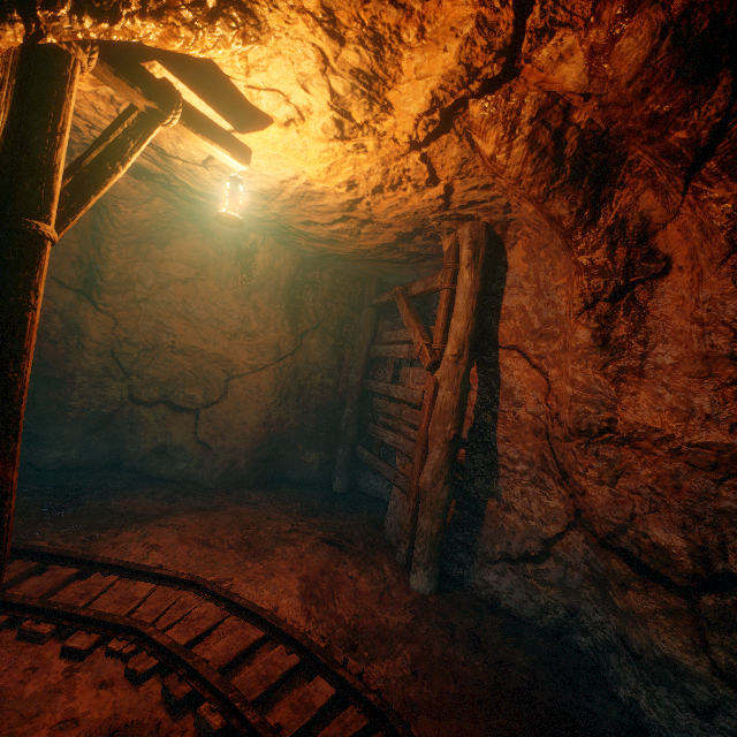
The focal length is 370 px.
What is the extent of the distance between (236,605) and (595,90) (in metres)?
4.92

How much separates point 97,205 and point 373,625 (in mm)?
6641

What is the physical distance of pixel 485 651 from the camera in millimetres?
3682

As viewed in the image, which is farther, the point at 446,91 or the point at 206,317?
the point at 206,317

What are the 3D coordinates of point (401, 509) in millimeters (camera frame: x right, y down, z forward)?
(497, 2138, 5586)

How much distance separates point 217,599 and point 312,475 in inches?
170

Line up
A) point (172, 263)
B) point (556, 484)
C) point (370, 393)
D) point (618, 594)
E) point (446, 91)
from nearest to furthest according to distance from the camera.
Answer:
point (446, 91)
point (618, 594)
point (556, 484)
point (172, 263)
point (370, 393)

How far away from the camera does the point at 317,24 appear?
2.23 metres

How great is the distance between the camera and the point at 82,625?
9.82 ft

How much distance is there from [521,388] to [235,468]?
513cm

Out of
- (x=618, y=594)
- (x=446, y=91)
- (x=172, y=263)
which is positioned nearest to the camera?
(x=446, y=91)

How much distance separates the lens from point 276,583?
12.7 feet

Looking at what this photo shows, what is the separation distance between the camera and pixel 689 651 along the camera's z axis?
2.76 metres

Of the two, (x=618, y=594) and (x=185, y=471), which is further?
(x=185, y=471)

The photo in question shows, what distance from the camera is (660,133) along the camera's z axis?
7.48 ft

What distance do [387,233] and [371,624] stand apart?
4894mm

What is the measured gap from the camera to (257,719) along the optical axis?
7.81 ft

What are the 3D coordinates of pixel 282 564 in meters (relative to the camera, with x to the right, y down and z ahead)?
(-1.00, 2.29, 4.29)

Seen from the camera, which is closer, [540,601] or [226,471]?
[540,601]

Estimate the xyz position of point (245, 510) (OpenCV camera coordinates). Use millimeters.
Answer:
(-1860, 2157, 5590)

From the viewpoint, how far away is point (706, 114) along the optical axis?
203 centimetres

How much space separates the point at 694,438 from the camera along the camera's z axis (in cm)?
261

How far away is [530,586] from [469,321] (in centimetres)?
308
